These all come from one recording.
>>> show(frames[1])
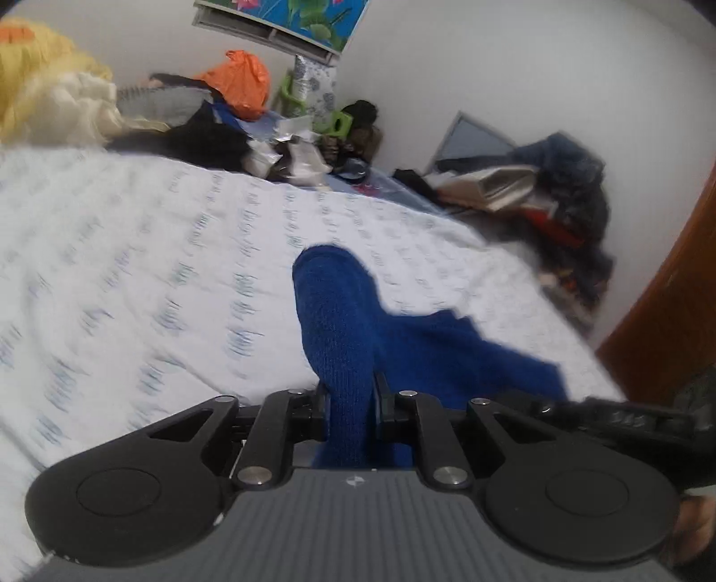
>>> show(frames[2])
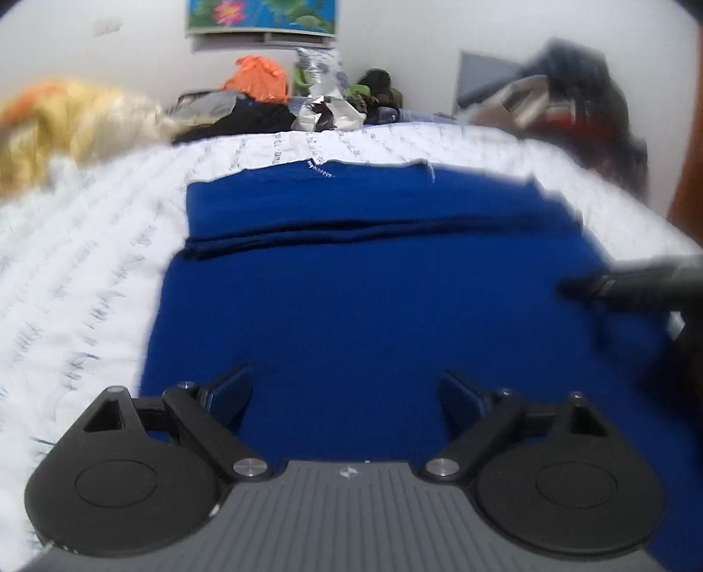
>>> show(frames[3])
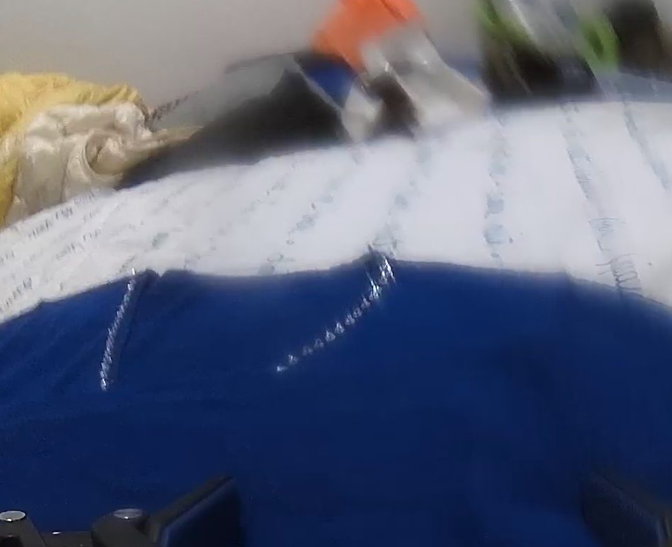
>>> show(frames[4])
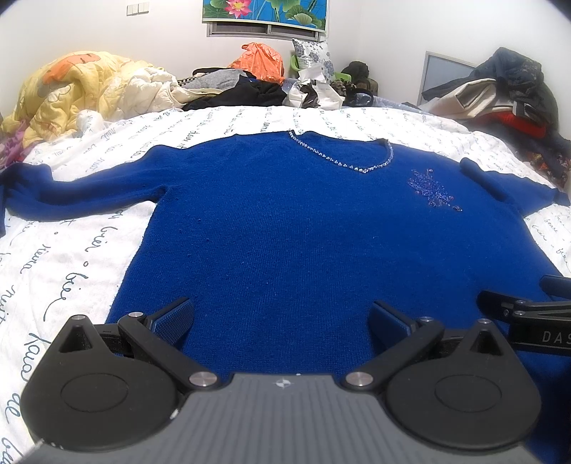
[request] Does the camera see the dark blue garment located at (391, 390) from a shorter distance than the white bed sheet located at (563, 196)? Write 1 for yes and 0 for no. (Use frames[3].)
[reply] 1
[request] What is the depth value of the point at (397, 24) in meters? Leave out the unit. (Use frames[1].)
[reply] 2.11
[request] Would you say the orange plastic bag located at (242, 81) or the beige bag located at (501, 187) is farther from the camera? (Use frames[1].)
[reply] beige bag
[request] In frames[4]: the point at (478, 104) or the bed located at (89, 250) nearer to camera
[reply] bed located at (89, 250)
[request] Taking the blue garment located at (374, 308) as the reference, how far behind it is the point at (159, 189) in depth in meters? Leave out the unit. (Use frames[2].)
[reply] 0.18
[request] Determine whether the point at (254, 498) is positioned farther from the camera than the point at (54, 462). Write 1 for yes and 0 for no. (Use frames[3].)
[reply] 0
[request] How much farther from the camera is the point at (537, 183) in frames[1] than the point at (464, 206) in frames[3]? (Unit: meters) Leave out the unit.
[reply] 1.09
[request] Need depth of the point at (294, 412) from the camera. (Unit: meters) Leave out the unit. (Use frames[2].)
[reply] 0.14
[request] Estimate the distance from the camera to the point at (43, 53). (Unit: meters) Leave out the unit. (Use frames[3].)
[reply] 1.77
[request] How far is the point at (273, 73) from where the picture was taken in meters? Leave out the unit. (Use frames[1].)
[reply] 1.86
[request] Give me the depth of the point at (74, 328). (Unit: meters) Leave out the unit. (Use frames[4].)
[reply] 0.07
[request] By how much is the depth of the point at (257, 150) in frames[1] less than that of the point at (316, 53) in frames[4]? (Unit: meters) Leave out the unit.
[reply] 1.35
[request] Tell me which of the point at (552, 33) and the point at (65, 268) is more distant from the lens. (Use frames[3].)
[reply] point at (552, 33)
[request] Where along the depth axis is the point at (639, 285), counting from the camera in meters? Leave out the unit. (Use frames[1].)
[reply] 1.48
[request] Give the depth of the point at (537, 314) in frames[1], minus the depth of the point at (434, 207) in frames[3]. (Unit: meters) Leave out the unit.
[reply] 0.26
